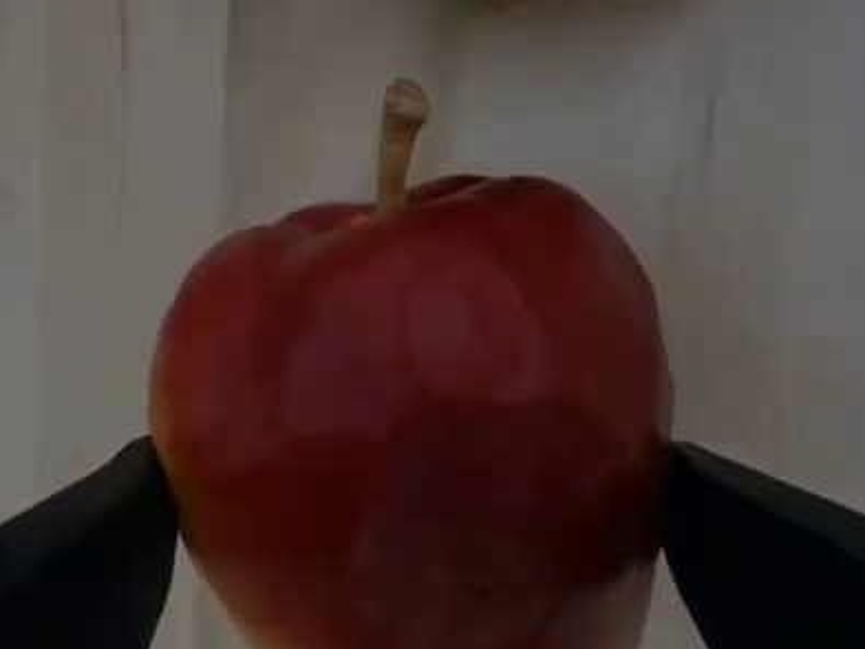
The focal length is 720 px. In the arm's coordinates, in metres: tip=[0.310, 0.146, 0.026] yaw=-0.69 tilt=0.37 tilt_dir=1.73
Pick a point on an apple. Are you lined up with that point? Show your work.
Apple: at (404, 409)
Spot straight below the gripper: (428, 471)
Error right in the image ≈ 0.003 m
Error up in the image ≈ 0.015 m
Image right, in the arm's axes = (cos(yaw), sin(yaw)) = (cos(-0.69), sin(-0.69)) = (0.771, -0.637)
Image up, in the arm's axes = (-sin(yaw), cos(yaw)) = (0.637, 0.771)
Move = error right × image right + error up × image up = 0.003 × (0.771, -0.637) + 0.015 × (0.637, 0.771) = (0.012, 0.010) m
Goal = tip + move = (0.310, 0.146) + (0.012, 0.010) = (0.322, 0.156) m
Distance to move = √(0.012² + 0.010²) = 0.016 m
Lined up (within 0.02 m)? 0.016 < 0.02, so yes
